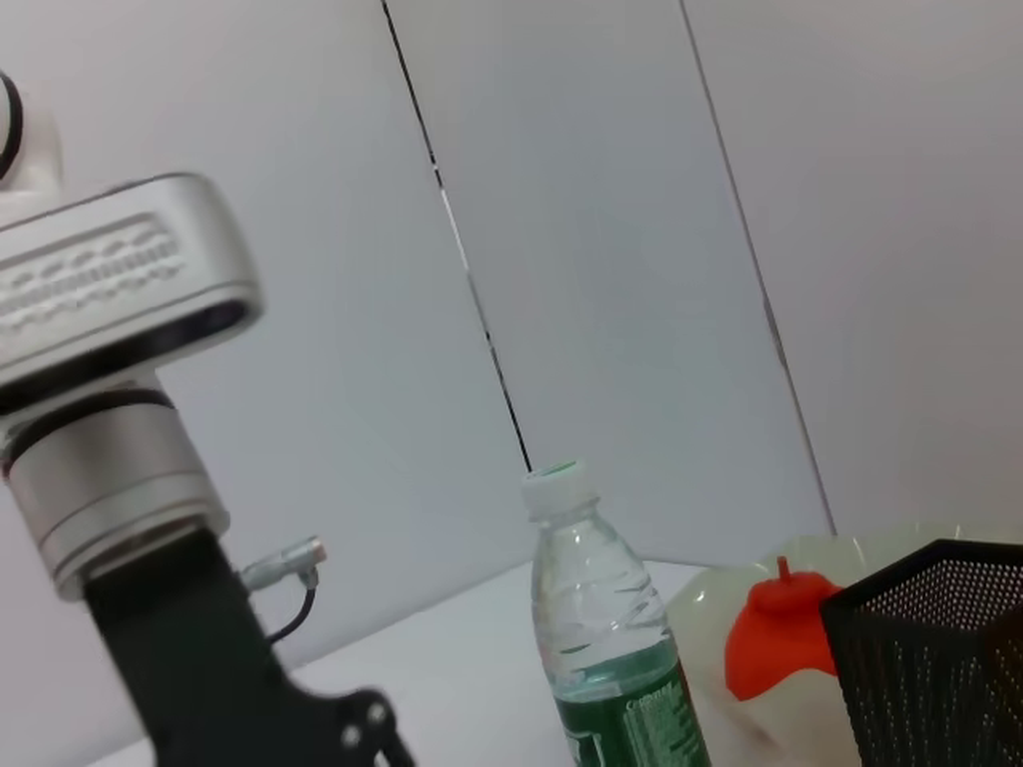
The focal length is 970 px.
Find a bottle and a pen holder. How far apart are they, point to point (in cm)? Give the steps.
Bottle: at (617, 673), depth ≈ 41.1 cm
Pen holder: at (945, 655), depth ≈ 31.8 cm
Difference across the image ≈ 10.3 cm
Depth difference = 41.1 − 31.8 = 9.3 cm
Total distance = √(difference across the image² + depth difference²) = √(10.3² + 9.3²) = 13.9 cm
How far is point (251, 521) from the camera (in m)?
0.896
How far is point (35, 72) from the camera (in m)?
0.839
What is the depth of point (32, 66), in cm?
83.9
